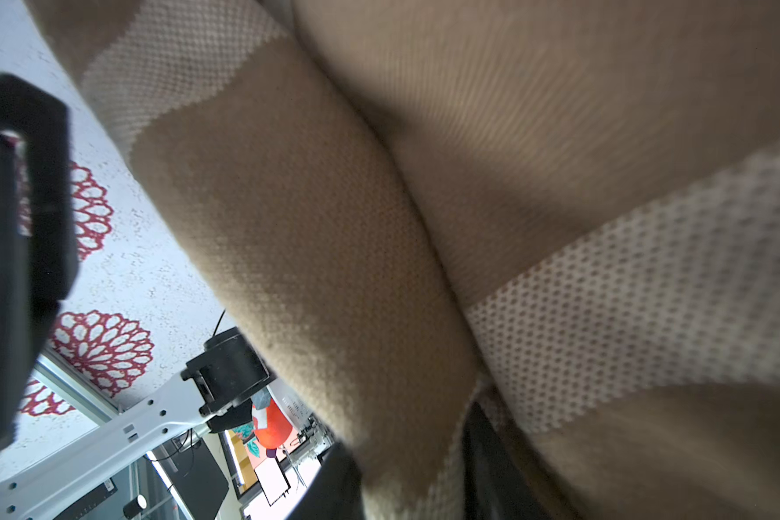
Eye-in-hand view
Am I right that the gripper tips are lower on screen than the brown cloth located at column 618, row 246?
yes
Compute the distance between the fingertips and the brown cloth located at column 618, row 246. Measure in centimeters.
8
